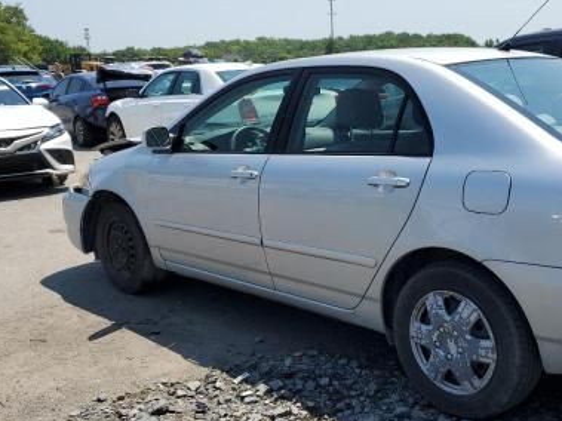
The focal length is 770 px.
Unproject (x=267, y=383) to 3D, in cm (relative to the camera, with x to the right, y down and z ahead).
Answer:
(-7, 91, 402)

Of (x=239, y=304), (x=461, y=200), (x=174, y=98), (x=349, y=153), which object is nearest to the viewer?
(x=461, y=200)

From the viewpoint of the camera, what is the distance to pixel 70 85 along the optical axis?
17.5 metres

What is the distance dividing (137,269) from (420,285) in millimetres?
2710

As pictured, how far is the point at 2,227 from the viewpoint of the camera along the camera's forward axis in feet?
28.1

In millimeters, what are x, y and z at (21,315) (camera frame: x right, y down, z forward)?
(-1815, 738, 5555)

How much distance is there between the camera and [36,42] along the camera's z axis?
7050 centimetres

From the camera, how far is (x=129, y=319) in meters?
5.30

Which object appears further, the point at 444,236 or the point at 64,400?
the point at 64,400

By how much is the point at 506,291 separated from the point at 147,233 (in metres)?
2.90

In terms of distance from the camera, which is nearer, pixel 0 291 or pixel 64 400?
pixel 64 400

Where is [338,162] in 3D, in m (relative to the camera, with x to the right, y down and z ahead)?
(0.30, -0.25, 3.97)

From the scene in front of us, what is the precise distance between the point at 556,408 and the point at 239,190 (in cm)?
214

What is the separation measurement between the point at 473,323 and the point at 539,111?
103 cm

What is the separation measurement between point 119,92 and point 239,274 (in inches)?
466

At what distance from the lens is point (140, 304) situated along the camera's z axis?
560cm

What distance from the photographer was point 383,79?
3.94 meters

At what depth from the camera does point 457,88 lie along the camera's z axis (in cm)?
357

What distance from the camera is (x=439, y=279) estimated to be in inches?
135

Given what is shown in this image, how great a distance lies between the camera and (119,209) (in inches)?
226

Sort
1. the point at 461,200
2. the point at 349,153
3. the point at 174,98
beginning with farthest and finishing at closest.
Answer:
1. the point at 174,98
2. the point at 349,153
3. the point at 461,200

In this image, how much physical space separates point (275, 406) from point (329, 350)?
761 mm
